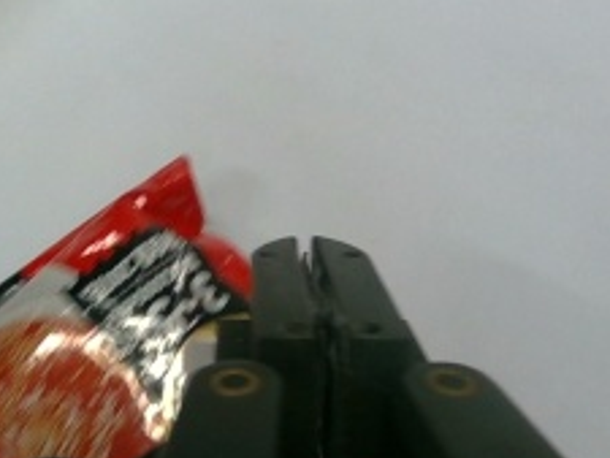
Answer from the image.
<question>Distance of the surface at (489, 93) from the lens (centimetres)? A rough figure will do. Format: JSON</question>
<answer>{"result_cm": 20}</answer>
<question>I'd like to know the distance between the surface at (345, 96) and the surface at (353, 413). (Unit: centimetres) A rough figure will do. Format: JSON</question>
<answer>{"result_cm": 14}</answer>
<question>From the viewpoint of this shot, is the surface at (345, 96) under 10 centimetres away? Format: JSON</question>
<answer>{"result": false}</answer>
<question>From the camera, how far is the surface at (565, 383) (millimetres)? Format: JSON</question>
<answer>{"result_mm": 164}</answer>
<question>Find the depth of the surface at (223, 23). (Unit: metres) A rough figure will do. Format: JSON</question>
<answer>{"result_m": 0.21}</answer>
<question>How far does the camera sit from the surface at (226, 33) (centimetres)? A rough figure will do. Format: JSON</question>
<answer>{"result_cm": 21}</answer>
